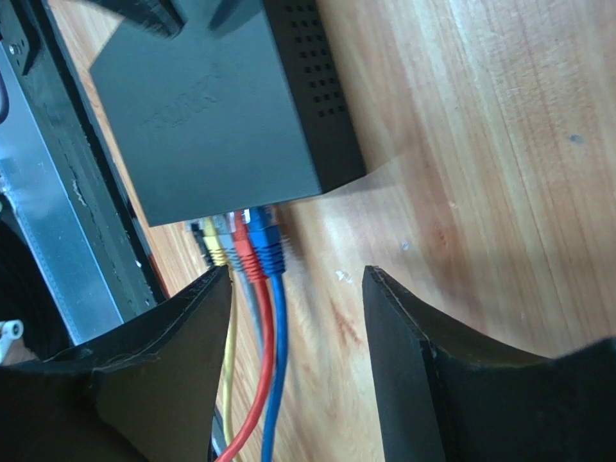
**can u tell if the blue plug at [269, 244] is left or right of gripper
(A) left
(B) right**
A

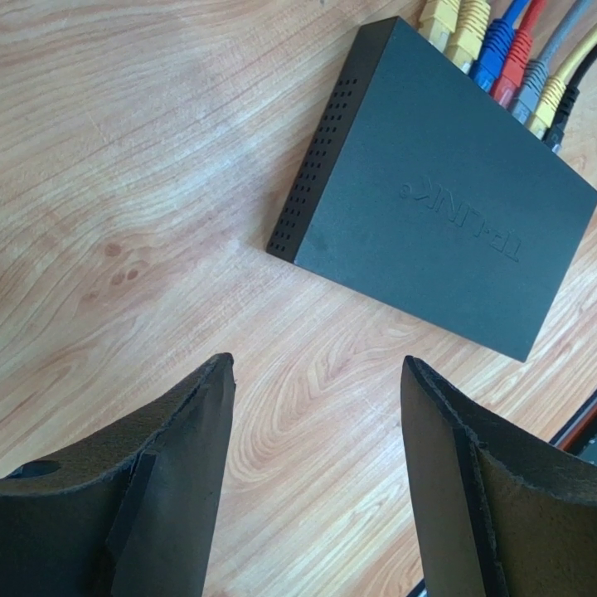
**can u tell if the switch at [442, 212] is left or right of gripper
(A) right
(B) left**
A

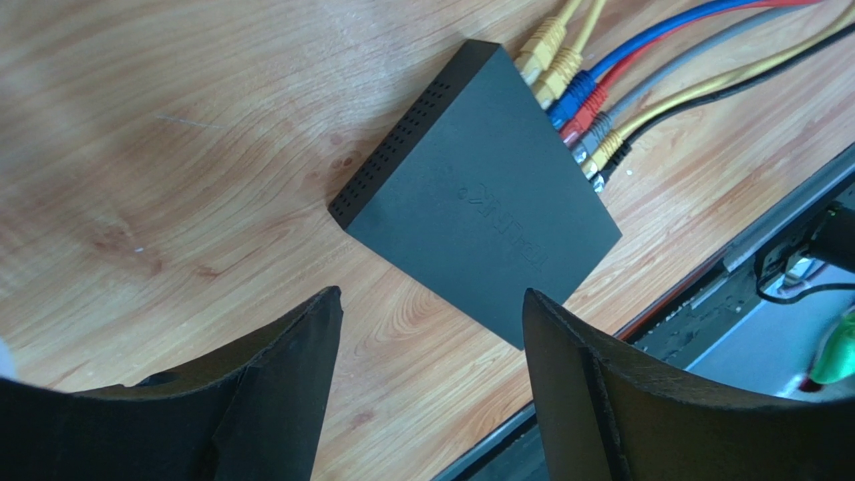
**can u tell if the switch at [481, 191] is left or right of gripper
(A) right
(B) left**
A

